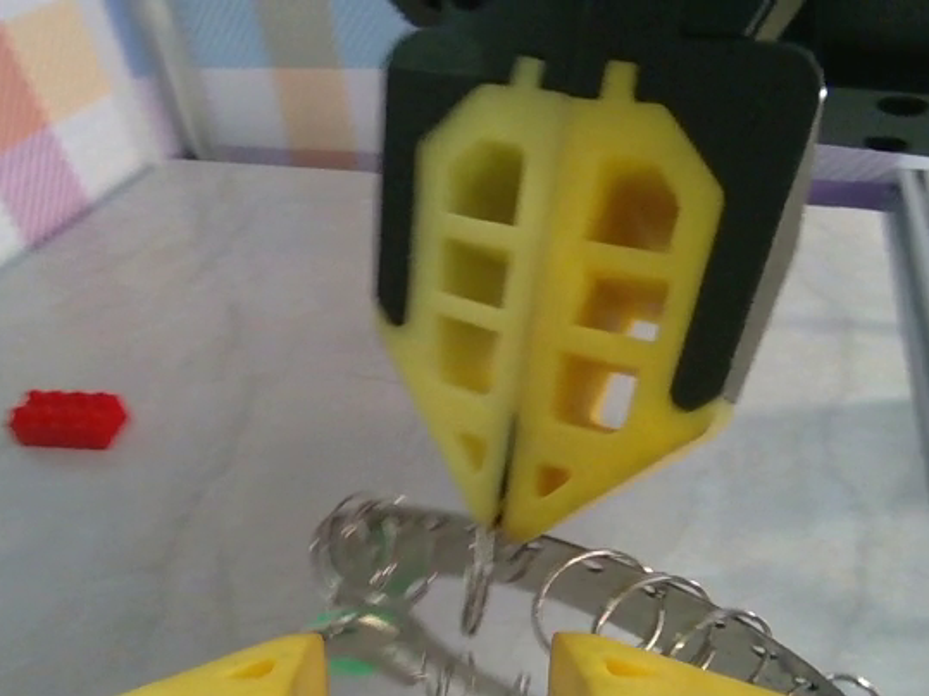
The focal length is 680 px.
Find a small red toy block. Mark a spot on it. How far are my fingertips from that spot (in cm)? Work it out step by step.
Where the fingertips would meet: pixel (437, 671), depth: about 9.3 cm
Small red toy block: pixel (52, 417), depth: about 41.7 cm
Forward = object depth - fingertip depth = 41.7 - 9.3 = 32.4 cm
Right of the fingertips: about -23.6 cm
Down from the fingertips: about -3.4 cm
Distance = sqrt(forward^2 + right^2 + down^2) = sqrt(32.4^2 + (-23.6)^2 + (-3.4)^2) = 40.2 cm
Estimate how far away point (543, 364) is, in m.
0.09
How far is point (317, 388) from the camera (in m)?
0.44
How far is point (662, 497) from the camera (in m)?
0.35
